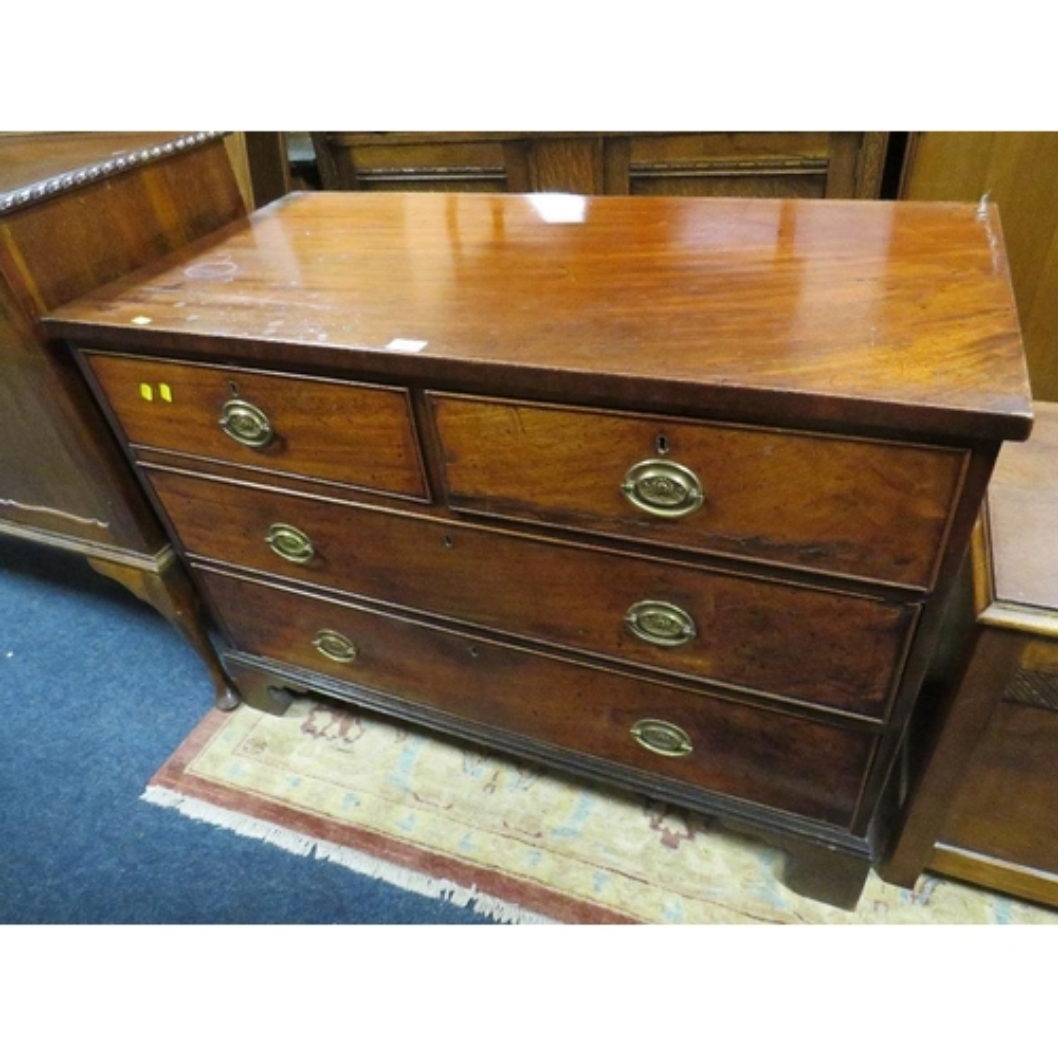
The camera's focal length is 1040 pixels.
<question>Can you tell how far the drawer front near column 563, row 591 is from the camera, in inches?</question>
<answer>45.2 inches</answer>
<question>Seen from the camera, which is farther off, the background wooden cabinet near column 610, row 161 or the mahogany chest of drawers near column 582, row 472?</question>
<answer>the background wooden cabinet</answer>
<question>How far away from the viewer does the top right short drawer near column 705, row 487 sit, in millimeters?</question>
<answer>984 millimeters</answer>
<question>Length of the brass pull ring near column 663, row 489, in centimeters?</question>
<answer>7.9 centimeters</answer>
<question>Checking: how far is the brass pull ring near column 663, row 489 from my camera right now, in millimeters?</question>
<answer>1000 millimeters</answer>
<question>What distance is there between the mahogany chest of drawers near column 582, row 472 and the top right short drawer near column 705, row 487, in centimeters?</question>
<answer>12.2 centimeters</answer>
